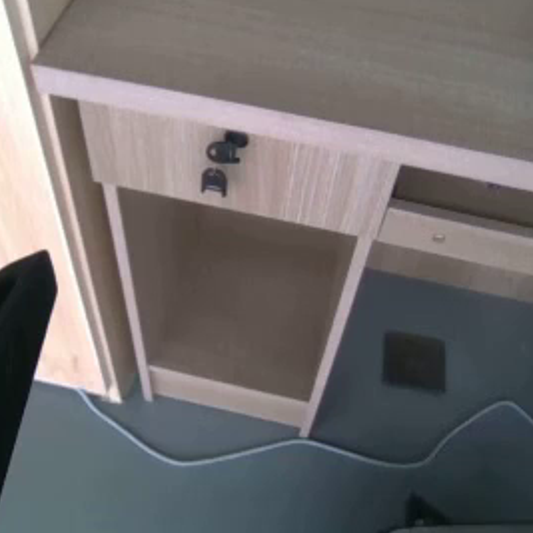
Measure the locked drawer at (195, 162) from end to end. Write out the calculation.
Real size ≈ 27.6 cm
Edges: (87, 141), (387, 201)
Size in the image = √((387 − 87)² + (201 − 141)²) = 306 px
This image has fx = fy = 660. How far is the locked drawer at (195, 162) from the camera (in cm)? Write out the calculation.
Depth = focal length × real size ÷ size in the image = 660 × 27.6 ÷ 306 = 59.5 cm
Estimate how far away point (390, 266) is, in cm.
127.5
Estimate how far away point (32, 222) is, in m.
0.70
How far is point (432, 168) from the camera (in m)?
0.53
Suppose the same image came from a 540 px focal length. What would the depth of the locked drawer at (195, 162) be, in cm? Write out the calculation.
Depth = focal length × real size ÷ size in the image = 540 × 27.6 ÷ 306 = 48.7 cm
